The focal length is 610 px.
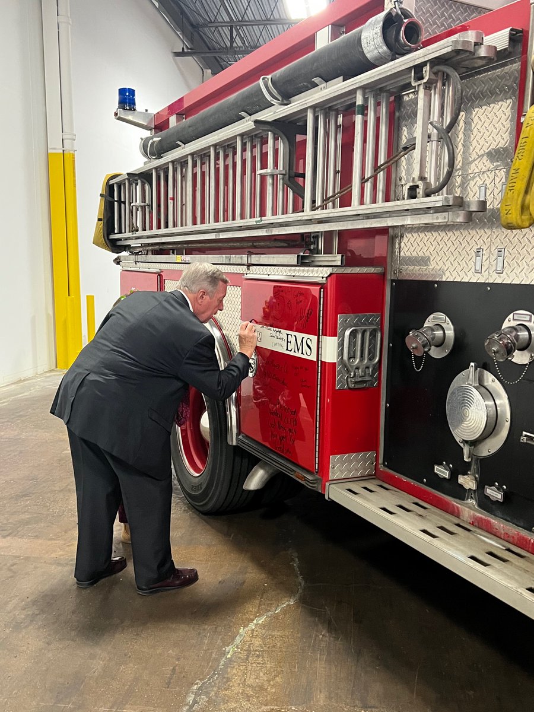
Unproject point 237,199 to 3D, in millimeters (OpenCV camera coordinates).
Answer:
(-156, -815, 3188)

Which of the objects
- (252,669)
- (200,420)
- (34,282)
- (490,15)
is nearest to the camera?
(490,15)

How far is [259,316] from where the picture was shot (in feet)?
9.67

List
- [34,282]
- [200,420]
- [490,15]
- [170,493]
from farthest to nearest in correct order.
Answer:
1. [34,282]
2. [200,420]
3. [170,493]
4. [490,15]

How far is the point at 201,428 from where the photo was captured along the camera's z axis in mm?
3715

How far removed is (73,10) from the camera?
339 inches

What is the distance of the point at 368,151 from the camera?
7.37ft

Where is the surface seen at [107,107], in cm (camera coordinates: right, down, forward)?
(-252, -393, 968)

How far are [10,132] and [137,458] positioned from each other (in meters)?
6.13

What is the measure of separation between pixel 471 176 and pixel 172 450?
272cm

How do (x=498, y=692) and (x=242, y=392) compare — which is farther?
(x=242, y=392)

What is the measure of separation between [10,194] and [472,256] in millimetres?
6692

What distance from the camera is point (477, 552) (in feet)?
6.18

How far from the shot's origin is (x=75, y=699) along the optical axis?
2.18 metres

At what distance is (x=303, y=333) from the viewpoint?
2576 millimetres

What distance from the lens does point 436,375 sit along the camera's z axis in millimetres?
2242

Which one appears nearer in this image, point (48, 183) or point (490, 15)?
point (490, 15)

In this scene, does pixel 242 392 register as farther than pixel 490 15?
Yes

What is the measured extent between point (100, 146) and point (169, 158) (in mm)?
6487

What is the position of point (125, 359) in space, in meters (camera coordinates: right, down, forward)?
(-0.63, 0.01, 2.73)

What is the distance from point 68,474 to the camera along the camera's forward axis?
4484 mm

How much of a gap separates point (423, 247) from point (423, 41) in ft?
2.40

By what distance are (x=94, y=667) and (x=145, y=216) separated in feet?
10.00
